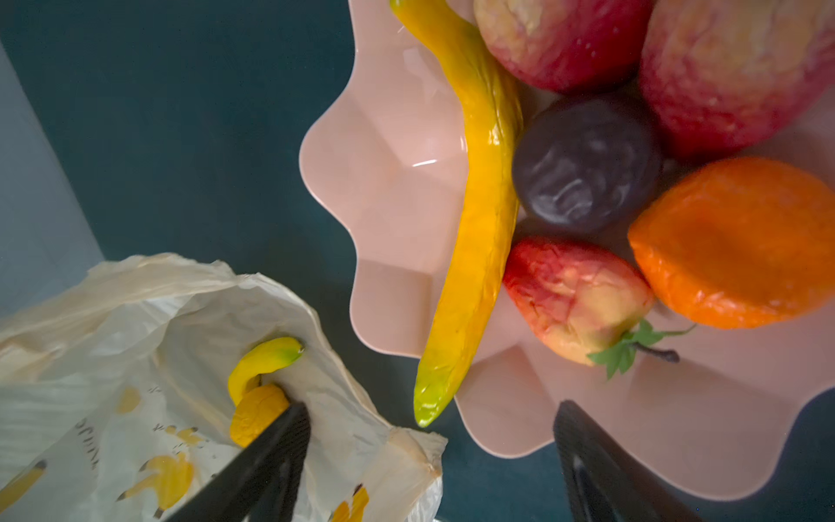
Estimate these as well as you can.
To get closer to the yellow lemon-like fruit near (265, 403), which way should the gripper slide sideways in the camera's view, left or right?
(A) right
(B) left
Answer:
(B)
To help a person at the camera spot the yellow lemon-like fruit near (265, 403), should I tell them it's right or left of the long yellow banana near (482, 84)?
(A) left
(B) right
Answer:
(A)
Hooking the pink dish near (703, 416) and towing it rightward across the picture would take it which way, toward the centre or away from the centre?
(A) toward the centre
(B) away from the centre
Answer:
(B)
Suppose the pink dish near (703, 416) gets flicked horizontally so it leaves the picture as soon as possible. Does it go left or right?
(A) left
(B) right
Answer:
(B)
